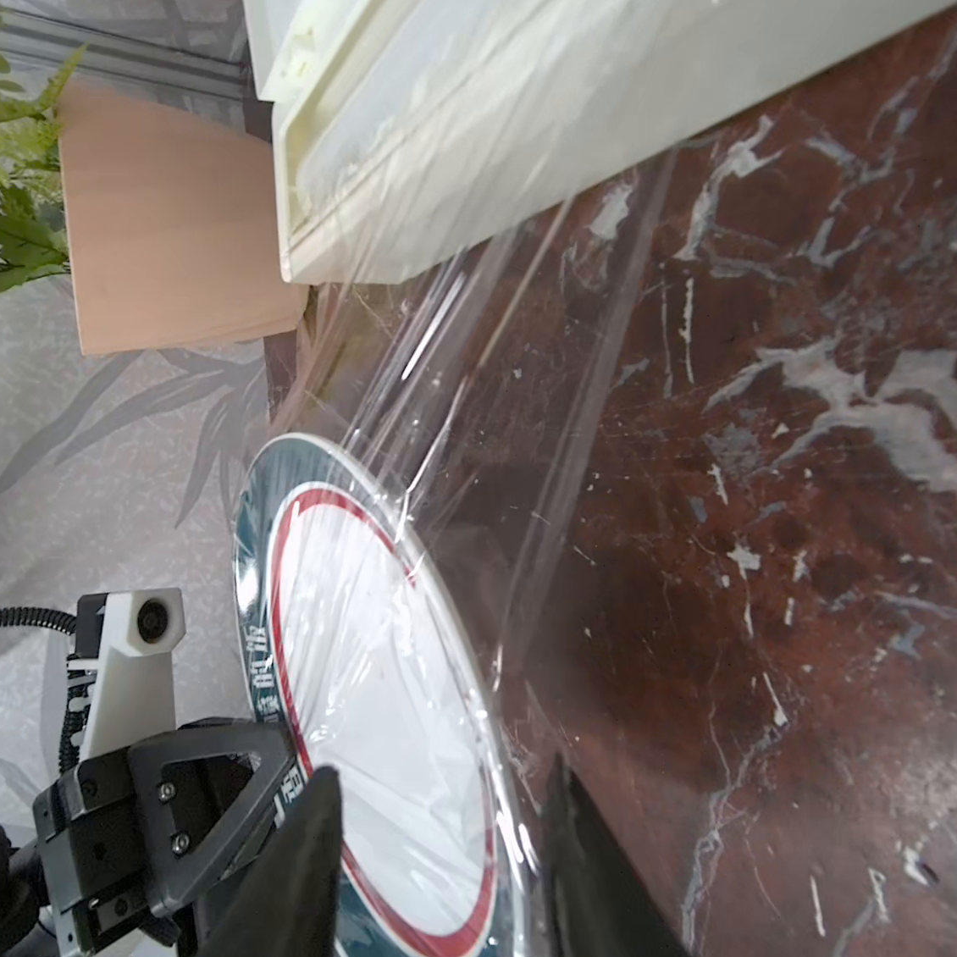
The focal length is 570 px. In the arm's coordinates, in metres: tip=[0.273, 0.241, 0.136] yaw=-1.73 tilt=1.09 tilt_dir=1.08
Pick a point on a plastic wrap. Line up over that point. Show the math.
Plastic wrap: pixel (340, 561)
Where the gripper would land: (853, 623)
Gap right in the picture ~ -0.108 m
Gap up in the picture ~ 0.002 m
Picture right, in the arm's axes = (cos(yaw), sin(yaw)) = (cos(-1.73), sin(-1.73)) = (-0.159, -0.987)
Picture up, in the arm's axes = (-sin(yaw), cos(yaw)) = (0.987, -0.159)
Move = gap right * picture right + gap up * picture up = -0.108 * (-0.159, -0.987) + 0.002 * (0.987, -0.159) = (0.019, 0.106) m
New position = tip + move = (0.273, 0.241) + (0.019, 0.106) = (0.292, 0.347) m
Distance to move = sqrt(0.019**2 + 0.106**2) = 0.108 m
Lined up to begin with (within 0.02 m)? 0.108 >= 0.02, so no
